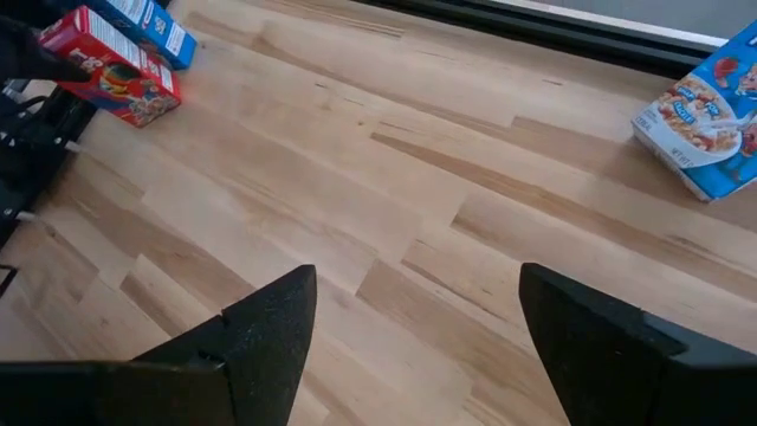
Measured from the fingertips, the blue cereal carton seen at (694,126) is 24.4 cm away.
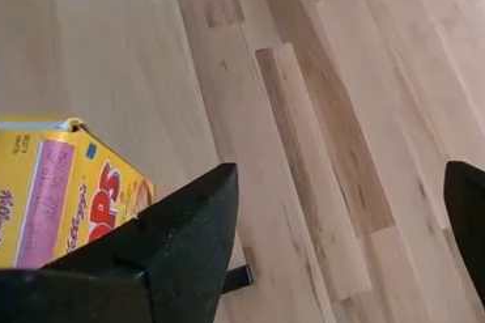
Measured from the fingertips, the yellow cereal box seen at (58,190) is 11.8 cm away.
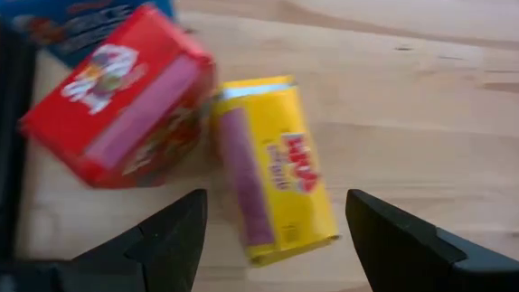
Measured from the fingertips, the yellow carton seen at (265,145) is 2.6 cm away.
